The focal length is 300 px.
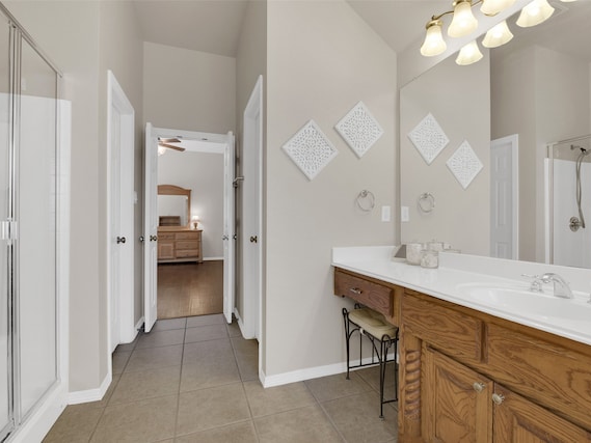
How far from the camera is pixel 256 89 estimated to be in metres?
2.27

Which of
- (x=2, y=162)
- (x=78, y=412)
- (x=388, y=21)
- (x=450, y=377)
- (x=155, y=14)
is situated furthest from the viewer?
(x=155, y=14)

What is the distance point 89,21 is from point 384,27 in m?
1.93

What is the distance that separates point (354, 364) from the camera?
7.25 ft

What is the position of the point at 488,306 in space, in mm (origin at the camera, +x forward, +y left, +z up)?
(966, -632, -278)

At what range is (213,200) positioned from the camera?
27.4ft

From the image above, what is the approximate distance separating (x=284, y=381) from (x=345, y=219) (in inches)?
46.4

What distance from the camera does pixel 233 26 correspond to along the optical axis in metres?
3.05

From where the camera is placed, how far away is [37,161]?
1721 millimetres

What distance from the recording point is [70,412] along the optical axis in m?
1.78

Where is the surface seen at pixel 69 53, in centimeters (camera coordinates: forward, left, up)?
(186, 136, 101)

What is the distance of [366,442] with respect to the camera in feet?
4.89

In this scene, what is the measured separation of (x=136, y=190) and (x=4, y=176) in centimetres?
148

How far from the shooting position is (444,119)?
1918mm

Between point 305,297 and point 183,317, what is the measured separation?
77.5 inches

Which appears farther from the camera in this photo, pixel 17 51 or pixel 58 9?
pixel 58 9

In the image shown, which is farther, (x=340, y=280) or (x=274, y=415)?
(x=340, y=280)

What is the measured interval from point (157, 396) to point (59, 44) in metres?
2.23

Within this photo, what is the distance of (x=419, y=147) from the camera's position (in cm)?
213

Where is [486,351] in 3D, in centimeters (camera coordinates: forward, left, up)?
(101, -65, -44)

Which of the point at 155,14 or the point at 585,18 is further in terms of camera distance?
the point at 155,14

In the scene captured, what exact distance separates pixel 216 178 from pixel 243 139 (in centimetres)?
570

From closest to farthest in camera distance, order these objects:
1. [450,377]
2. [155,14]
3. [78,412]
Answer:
[450,377]
[78,412]
[155,14]
